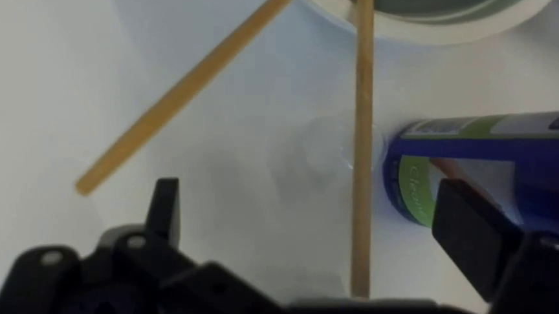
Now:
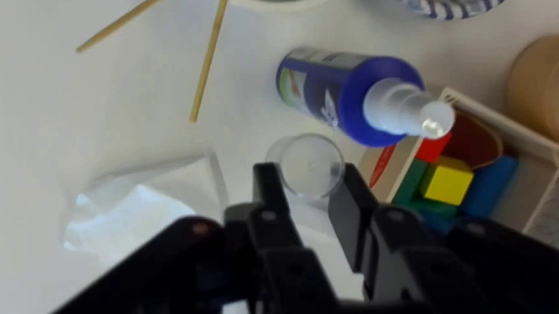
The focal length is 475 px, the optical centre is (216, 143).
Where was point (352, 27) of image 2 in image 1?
[509, 70]
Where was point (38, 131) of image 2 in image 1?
out of view
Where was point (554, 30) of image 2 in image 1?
out of view
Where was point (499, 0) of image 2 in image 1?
out of view
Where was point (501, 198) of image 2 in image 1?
out of view
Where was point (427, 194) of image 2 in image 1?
out of view
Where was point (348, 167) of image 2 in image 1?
on the gripper
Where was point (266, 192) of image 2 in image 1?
on the gripper
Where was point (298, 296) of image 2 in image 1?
on the gripper
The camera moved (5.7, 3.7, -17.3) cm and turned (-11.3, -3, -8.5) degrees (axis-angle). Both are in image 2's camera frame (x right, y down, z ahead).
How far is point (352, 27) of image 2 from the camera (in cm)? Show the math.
Match in image 1: (509, 70)
Lens distortion: small
Without the rotation = (509, 70) rotated by (11.3, 3, 8.5) degrees = (574, 16)
Disparity in x = 574 − 352 = 222 px
Pixels from centre = 574 − 216 = 358 px
Depth = (focal length × move right − pixels from centre × move ahead) / disparity = (475 × 5.7 − 358 × (-17.3)) / 222 = (2707.5 − (-6193.4)) / 222 = 8900.9 / 222 = 40.1 cm
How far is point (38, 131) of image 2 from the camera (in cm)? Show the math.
Match in image 1: out of view, so can't triangulate
Depth by eye ≈ 38.2 cm
